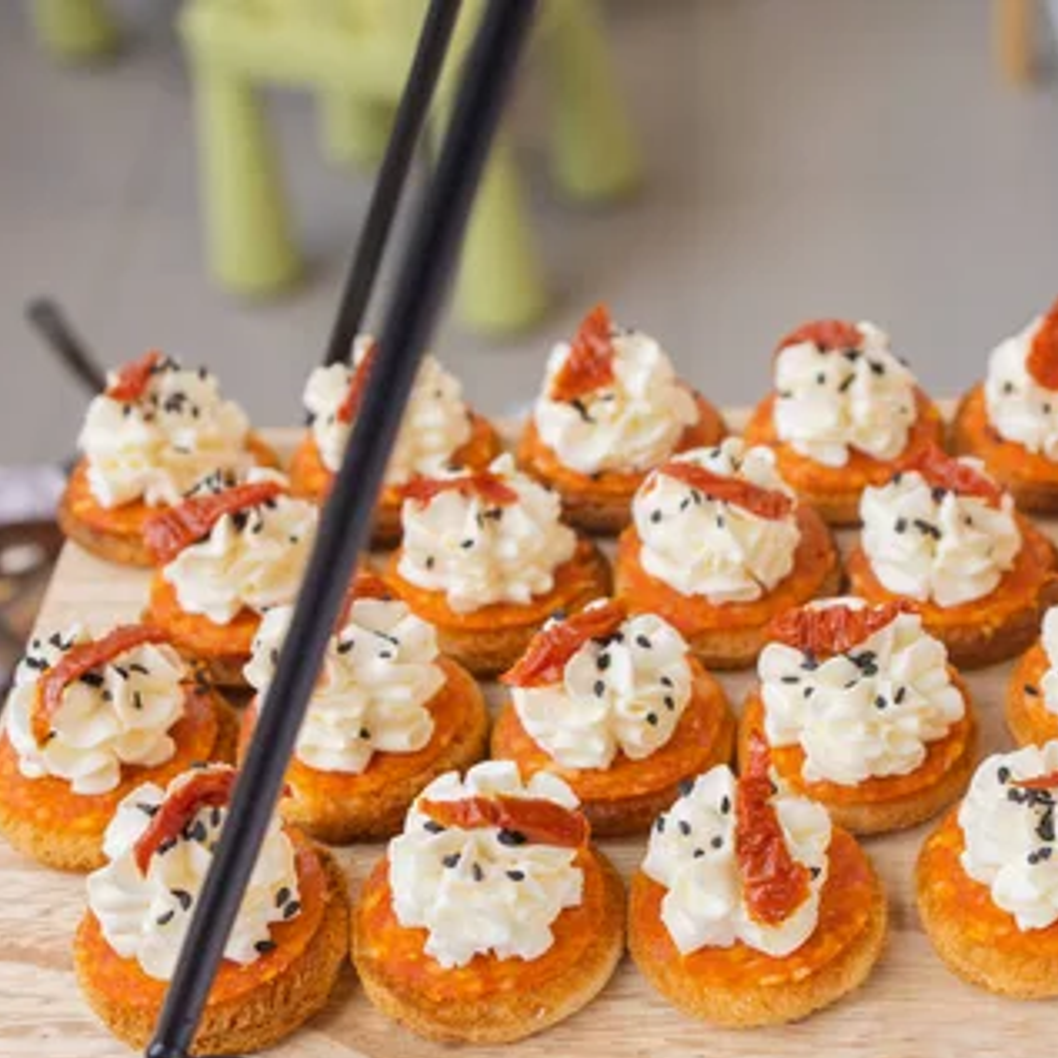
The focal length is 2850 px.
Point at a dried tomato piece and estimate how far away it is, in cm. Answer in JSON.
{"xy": [205, 515], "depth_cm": 58.7}
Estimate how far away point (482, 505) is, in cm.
59.5
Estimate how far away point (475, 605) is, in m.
0.597
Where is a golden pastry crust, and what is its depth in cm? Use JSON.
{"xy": [235, 986], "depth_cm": 51.1}
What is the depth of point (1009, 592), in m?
0.603
